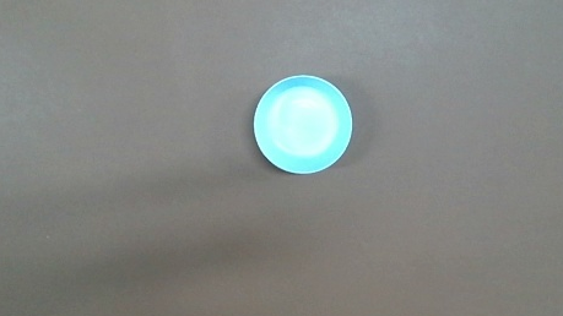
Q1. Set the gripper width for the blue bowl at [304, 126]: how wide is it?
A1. It's about 12.4 cm across.

